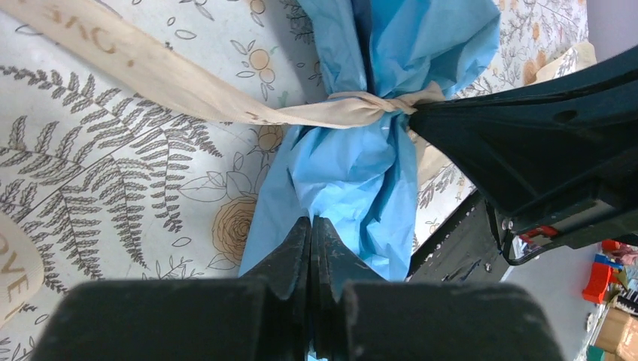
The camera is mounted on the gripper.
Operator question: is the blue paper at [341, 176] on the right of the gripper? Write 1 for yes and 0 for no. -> 1
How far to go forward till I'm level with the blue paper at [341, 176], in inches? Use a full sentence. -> Counting only the direction the gripper points, the blue paper at [341, 176] is ahead of the jaw tips by 1.0 inches.
